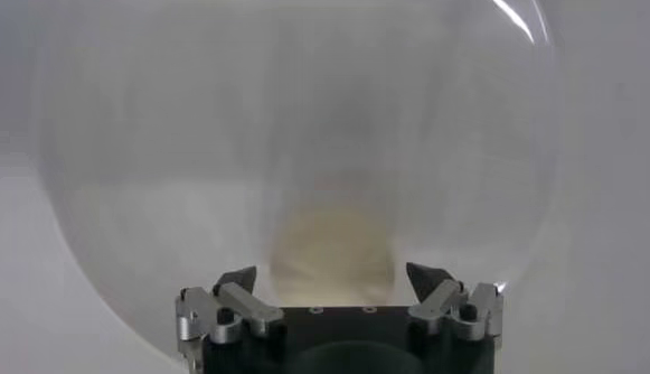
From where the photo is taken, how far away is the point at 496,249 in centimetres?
26.3

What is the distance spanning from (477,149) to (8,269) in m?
0.304

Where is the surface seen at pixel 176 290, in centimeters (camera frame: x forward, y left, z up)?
(23.0, 9.4, -6.5)

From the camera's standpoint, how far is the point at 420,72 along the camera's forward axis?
0.239 meters

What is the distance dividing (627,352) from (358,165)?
267 mm

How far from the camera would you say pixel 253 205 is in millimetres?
233

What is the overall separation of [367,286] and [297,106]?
0.127 meters

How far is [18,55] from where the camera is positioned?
20.4cm

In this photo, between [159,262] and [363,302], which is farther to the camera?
[363,302]

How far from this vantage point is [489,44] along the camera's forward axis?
0.781 ft

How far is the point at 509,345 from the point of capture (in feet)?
0.902

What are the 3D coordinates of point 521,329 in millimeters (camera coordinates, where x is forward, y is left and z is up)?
(275, -147, -106)

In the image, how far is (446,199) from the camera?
253mm

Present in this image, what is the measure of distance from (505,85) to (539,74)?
0.89 inches

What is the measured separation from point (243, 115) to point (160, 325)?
14.2 cm

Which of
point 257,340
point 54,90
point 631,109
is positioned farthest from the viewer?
point 631,109

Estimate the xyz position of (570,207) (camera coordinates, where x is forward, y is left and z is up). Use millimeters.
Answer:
(271, -179, -15)

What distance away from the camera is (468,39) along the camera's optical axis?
0.780ft

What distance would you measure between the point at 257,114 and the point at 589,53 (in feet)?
0.768

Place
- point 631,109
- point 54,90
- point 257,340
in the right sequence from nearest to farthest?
1. point 257,340
2. point 54,90
3. point 631,109

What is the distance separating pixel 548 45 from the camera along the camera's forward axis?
24.2cm

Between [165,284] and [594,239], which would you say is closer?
[165,284]

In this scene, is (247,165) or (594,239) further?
(594,239)
